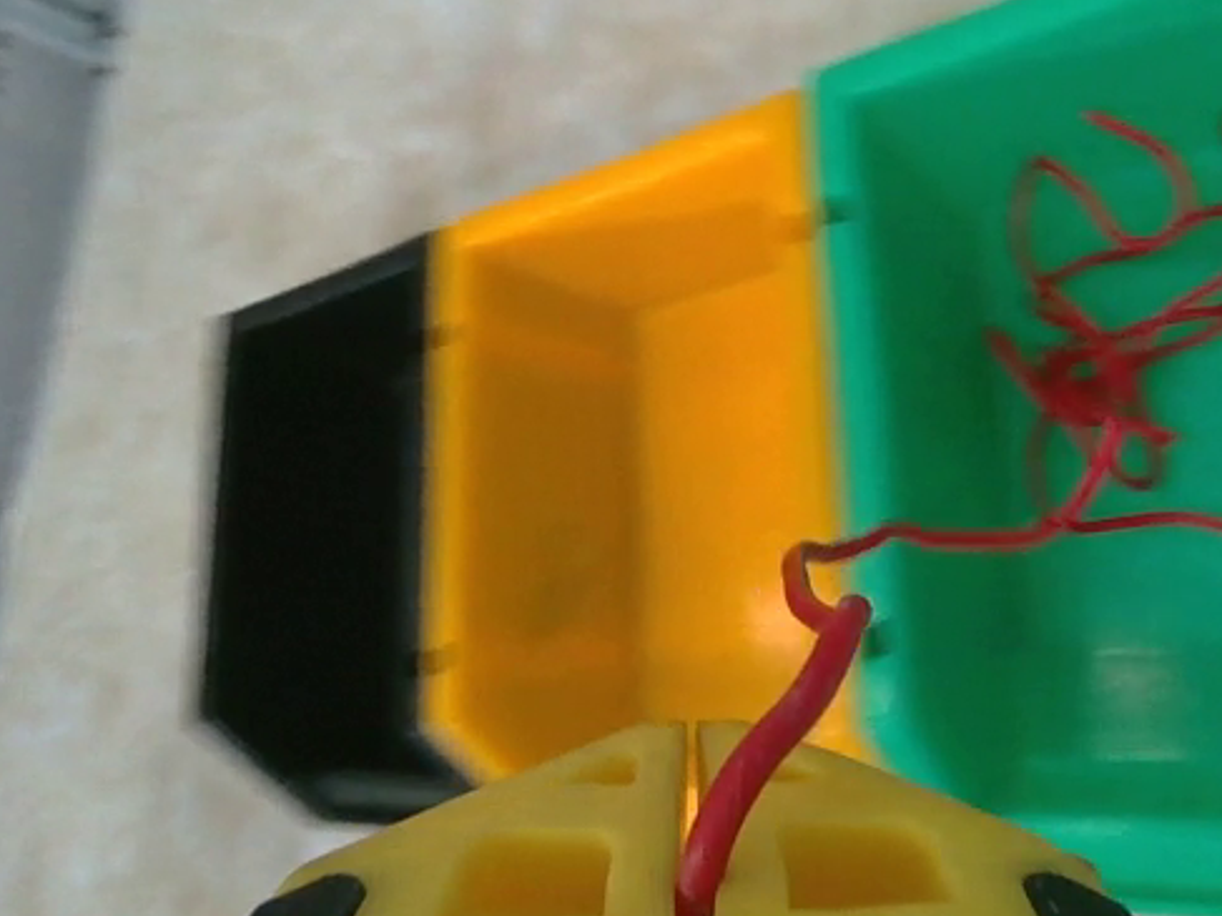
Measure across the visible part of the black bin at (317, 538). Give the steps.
Real size ≈ 18.2 cm
Opposite edges: (302, 287), (337, 818)
Size in the image = sqrt((337 - 302)^2 + (818 - 287)^2) = 532 px
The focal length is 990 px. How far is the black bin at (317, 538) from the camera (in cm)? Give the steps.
Depth = focal length * real size / size in the image = 990 * 18.2 / 532 = 33.9 cm
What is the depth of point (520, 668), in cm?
27.2
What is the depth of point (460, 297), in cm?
27.9
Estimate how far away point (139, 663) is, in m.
0.501
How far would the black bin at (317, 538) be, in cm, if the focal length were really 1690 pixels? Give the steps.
Depth = focal length * real size / size in the image = 1690 * 18.2 / 532 = 57.8 cm
